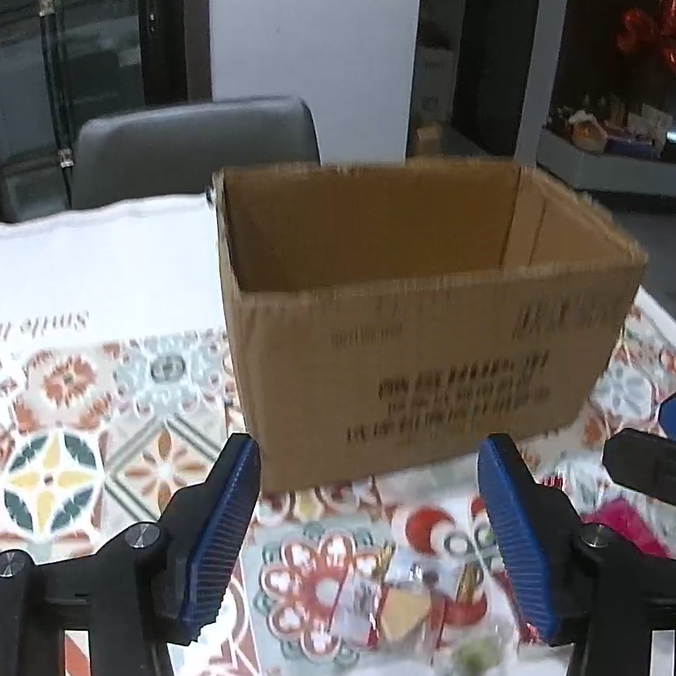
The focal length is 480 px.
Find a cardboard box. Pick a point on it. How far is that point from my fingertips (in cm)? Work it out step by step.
Where the fingertips would meet: pixel (367, 446), depth ~ 13.1 cm
Cardboard box: pixel (424, 307), depth ~ 21.0 cm
Ahead = object depth - fingertip depth = 21.0 - 13.1 = 7.9 cm
Right of the fingertips ~ 2.5 cm
Down from the fingertips ~ -4.1 cm
Total distance = sqrt(ahead**2 + right**2 + down**2) = sqrt(7.9**2 + 2.5**2 + (-4.1)**2) = 9.2 cm
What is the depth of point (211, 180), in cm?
64.6
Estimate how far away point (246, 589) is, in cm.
23.4
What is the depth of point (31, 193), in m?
1.291
